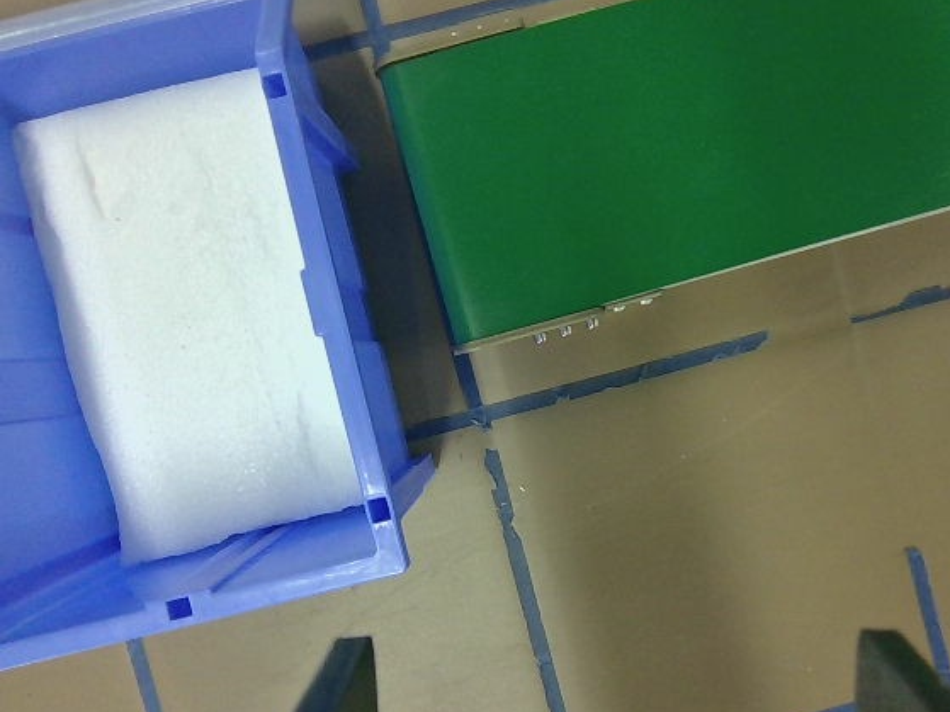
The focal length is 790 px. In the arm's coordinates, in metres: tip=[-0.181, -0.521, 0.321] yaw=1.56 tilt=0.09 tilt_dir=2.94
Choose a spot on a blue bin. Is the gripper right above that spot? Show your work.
Blue bin: at (70, 597)
Spot straight below the gripper: (560, 453)
Offset right in the image ≈ -0.252 m
Offset up in the image ≈ -0.060 m
Image right, in the arm's axes = (cos(yaw), sin(yaw)) = (cos(1.56), sin(1.56)) = (0.011, 1.000)
Image up, in the arm's axes = (-sin(yaw), cos(yaw)) = (-1.000, 0.011)
Move = offset right · image right + offset up · image up = -0.252 · (0.011, 1.000) + (-0.060) · (-1.000, 0.011) = (0.057, -0.253) m
Goal = tip + move = (-0.181, -0.521) + (0.057, -0.253) = (-0.124, -0.774) m
Distance to move = √(0.057² + (-0.253)²) = 0.259 m
Lined up (within 0.02 m)? 0.259 ≥ 0.02, so no
